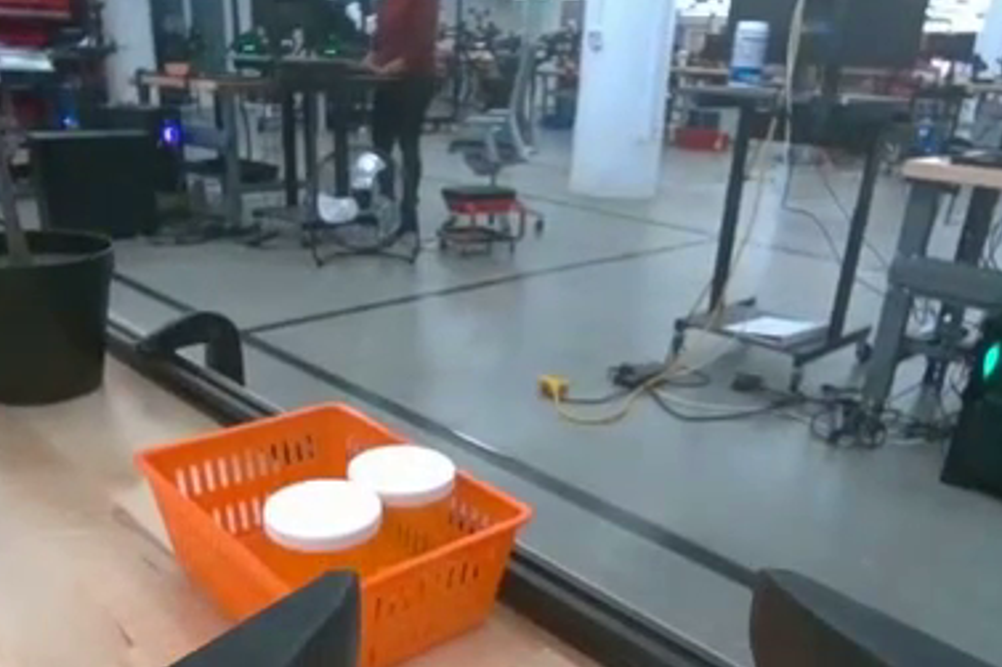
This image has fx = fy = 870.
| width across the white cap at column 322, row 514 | 44 millimetres |
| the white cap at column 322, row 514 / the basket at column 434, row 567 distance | 47 millimetres |
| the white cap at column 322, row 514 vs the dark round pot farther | the dark round pot |
